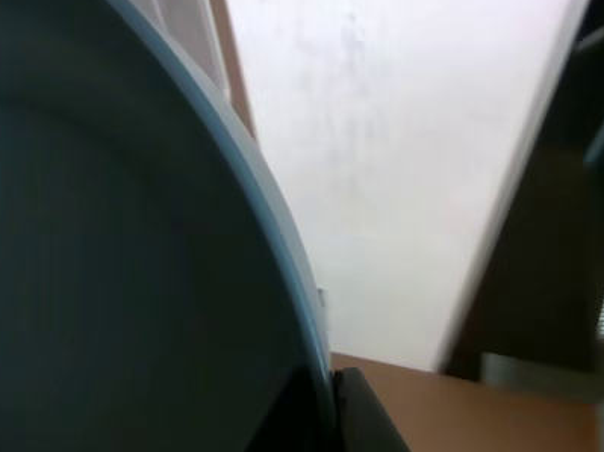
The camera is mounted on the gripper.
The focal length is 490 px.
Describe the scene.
A large, dark, rounded object with a pale blue edge fills the left side, with black gripper tips at the bottom of the view. Behind it are a blurry white surface, a brown area and a dark region on the right.
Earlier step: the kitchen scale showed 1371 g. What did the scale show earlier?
1371 g
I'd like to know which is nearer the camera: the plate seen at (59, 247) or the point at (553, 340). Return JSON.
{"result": "plate seen at (59, 247)"}
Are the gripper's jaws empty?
No, they appear to be closed around the edge of something.
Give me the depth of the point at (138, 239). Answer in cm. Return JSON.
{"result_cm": 12.3}
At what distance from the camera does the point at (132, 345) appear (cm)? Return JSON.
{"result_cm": 13.0}
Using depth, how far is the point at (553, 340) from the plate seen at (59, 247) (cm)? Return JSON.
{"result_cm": 189.0}
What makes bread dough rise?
Yeast
